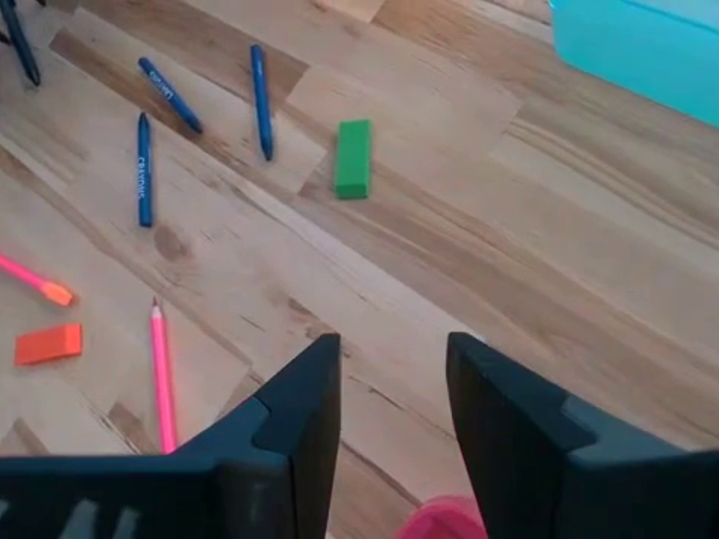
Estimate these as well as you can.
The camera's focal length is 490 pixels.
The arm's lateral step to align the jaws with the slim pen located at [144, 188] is 157 millimeters to the left.
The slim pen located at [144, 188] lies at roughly 337 millimeters from the camera.
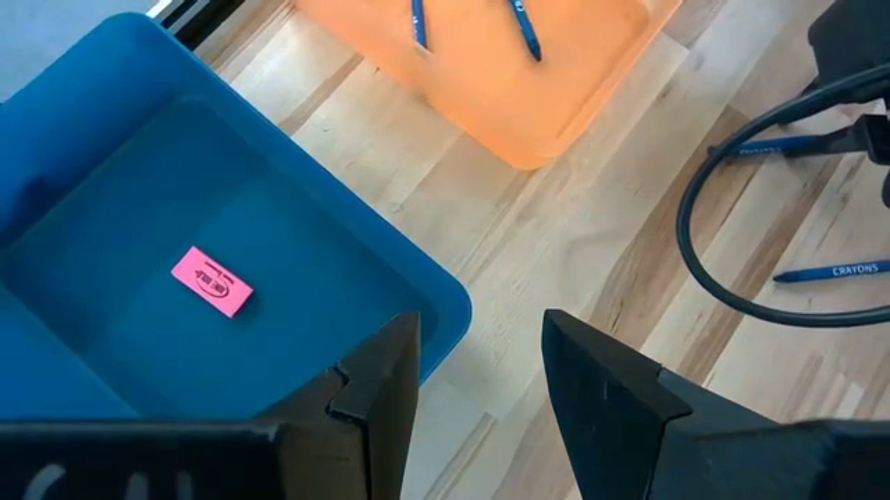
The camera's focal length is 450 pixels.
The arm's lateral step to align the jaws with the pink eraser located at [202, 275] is 160 millimeters to the left.
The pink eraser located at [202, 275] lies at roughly 273 millimeters from the camera.
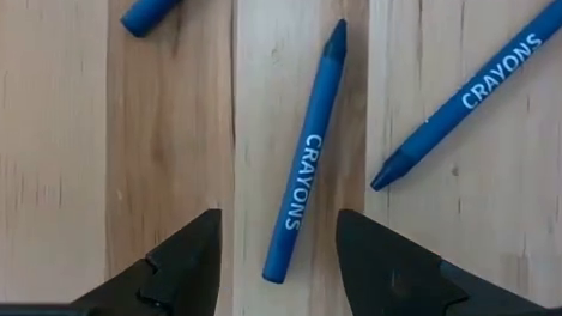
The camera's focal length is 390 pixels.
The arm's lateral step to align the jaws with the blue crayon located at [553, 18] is 85 millimeters to the right.
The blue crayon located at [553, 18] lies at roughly 121 millimeters from the camera.
